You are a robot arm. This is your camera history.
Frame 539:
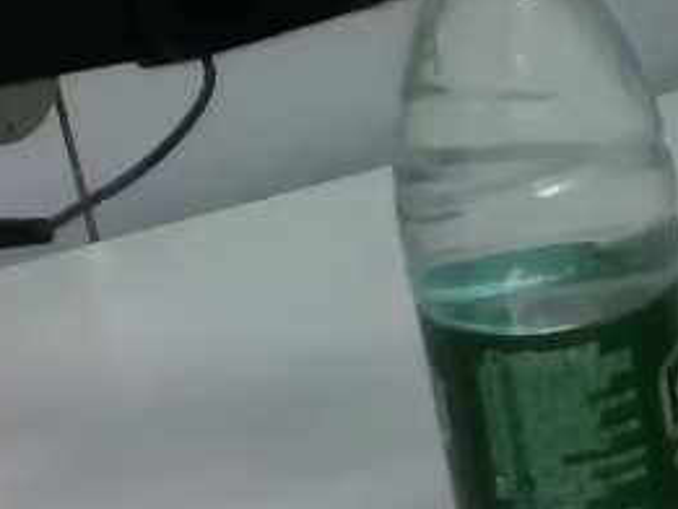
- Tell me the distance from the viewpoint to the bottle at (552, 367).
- 13.4 inches
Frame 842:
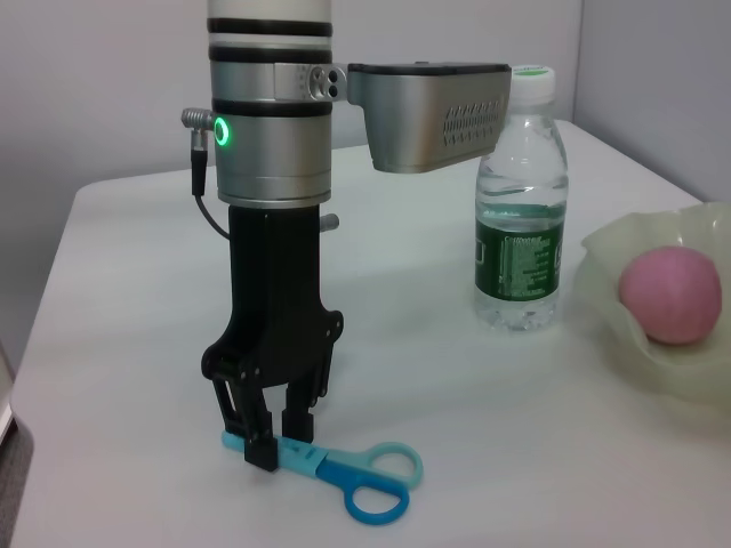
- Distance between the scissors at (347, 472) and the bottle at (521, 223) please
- 7.7 inches
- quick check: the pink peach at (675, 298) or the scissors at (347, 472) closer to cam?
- the scissors
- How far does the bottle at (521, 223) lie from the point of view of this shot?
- 17.9 inches
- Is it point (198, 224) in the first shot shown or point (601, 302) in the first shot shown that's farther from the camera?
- point (198, 224) in the first shot shown
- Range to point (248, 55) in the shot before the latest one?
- 30.6 inches
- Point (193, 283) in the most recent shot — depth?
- 23.2 inches
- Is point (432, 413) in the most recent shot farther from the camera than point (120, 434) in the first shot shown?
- no
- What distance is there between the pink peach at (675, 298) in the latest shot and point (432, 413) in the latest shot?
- 6.8 inches
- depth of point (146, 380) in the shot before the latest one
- 24.8 inches
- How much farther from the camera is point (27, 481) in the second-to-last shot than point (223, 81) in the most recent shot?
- 10.4 inches
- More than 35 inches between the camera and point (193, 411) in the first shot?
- no
